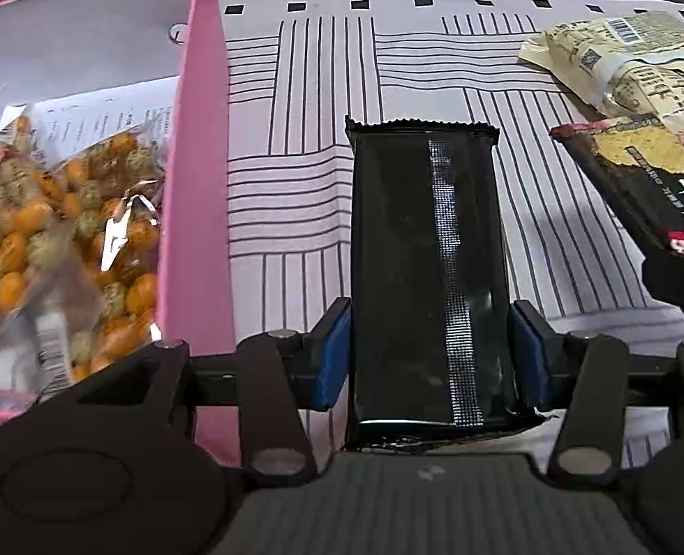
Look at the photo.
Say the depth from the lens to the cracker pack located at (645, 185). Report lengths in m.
The depth of the cracker pack located at (645, 185) is 0.166 meters.
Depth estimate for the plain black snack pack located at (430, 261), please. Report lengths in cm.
From the viewpoint of this photo, the plain black snack pack located at (430, 261) is 14.3 centimeters away.
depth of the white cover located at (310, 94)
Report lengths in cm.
From the lens, the white cover located at (310, 94) is about 33.5 centimeters away.
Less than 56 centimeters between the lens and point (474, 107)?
Yes
